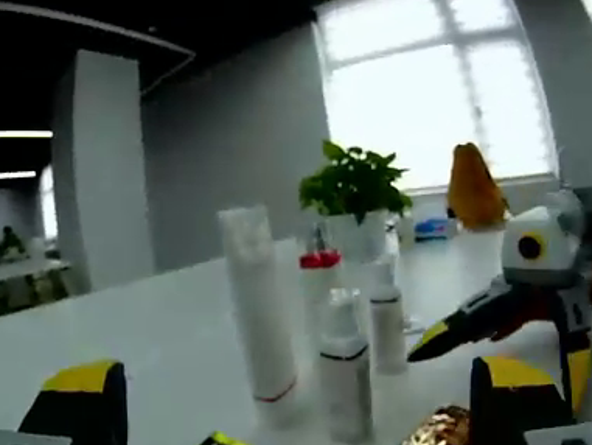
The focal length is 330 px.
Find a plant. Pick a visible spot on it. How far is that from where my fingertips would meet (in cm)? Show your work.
Where the fingertips would meet: at (283, 341), depth ≈ 12.4 cm
Plant: at (355, 185), depth ≈ 102.8 cm
Ahead = object depth − fingertip depth = 102.8 − 12.4 = 90.4 cm
Right of the fingertips ≈ 20.9 cm
Down from the fingertips ≈ -13.8 cm
Distance = √(ahead² + right² + down²) = √(90.4² + 20.9² + (-13.8)²) = 93.8 cm
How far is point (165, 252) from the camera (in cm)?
362.0
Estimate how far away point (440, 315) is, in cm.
42.4
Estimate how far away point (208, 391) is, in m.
0.308
